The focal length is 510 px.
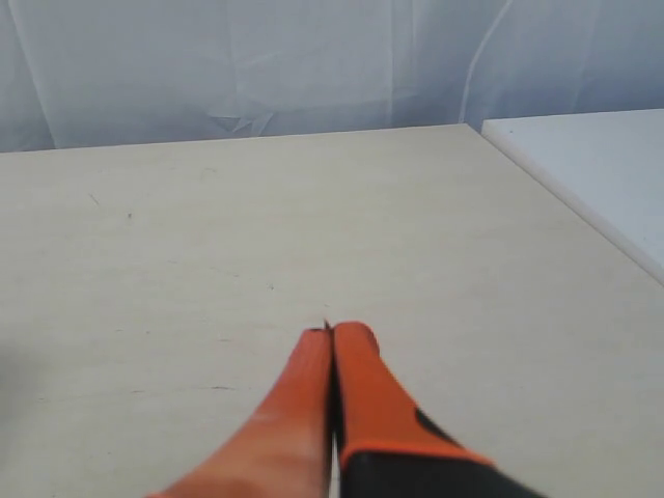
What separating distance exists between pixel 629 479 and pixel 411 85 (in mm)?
579

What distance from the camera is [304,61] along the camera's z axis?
0.69 meters

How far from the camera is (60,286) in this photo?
41.8cm

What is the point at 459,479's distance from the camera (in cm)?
6.2

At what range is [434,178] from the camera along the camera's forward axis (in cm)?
59.1

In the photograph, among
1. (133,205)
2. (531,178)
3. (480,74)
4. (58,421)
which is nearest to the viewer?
(58,421)

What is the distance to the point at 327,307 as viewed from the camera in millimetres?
402

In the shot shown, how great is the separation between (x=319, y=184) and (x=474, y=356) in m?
0.28

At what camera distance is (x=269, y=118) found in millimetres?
729

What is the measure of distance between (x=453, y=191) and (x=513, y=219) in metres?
0.07

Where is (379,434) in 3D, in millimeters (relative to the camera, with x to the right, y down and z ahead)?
(7, 30, 74)

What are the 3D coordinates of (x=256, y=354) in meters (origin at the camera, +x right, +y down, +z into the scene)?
(-0.052, 0.089, 0.361)

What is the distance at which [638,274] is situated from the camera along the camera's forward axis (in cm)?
44.7

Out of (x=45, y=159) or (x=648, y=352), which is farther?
(x=45, y=159)

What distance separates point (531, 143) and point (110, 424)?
56.3 centimetres

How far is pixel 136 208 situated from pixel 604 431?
443mm

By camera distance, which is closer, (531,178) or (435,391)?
(435,391)

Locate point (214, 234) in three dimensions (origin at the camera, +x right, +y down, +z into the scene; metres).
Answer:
(-0.110, 0.007, 0.484)

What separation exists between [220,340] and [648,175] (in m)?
0.51

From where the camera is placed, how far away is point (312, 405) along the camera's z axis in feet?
0.27

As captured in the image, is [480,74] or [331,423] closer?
[331,423]

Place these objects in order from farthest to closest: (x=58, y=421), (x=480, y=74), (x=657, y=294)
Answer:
(x=480, y=74) → (x=657, y=294) → (x=58, y=421)

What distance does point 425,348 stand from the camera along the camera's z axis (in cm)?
36.9
